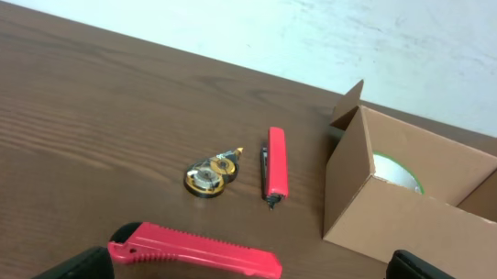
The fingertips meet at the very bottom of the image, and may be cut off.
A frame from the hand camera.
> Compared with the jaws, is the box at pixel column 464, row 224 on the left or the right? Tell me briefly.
From what I can see, right.
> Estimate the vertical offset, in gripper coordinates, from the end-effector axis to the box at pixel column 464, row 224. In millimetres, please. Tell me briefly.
It's 83 millimeters down in the gripper's frame.
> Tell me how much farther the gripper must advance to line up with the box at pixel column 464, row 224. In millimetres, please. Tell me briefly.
It's 126 millimeters.
